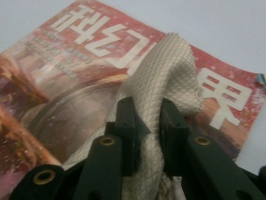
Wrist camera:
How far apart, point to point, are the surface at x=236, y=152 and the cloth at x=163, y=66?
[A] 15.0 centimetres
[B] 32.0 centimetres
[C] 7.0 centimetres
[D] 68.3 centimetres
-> C
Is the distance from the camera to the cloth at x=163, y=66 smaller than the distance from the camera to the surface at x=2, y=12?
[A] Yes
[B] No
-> A
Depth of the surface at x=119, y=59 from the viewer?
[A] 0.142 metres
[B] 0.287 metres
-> A
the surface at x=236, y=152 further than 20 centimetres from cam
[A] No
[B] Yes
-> A
